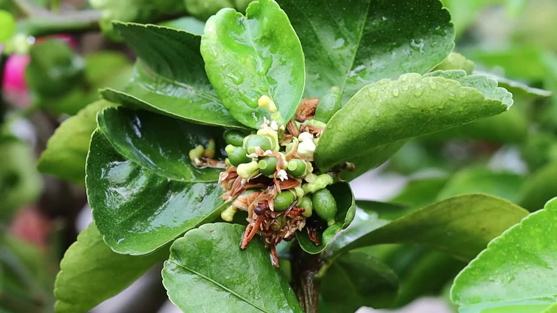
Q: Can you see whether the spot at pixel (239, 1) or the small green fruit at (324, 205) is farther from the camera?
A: The spot at pixel (239, 1).
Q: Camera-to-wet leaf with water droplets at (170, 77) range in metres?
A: Roughly 0.324 m.
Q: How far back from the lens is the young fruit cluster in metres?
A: Roughly 0.274 m.
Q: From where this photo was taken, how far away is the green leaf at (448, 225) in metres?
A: Roughly 0.316 m.
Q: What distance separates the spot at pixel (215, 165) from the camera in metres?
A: Roughly 0.306 m.
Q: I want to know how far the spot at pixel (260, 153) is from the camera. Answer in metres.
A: Roughly 0.272 m.
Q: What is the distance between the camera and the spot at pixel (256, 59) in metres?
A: Roughly 0.292 m.
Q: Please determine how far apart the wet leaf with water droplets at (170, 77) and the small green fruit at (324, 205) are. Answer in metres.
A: Roughly 0.085 m.
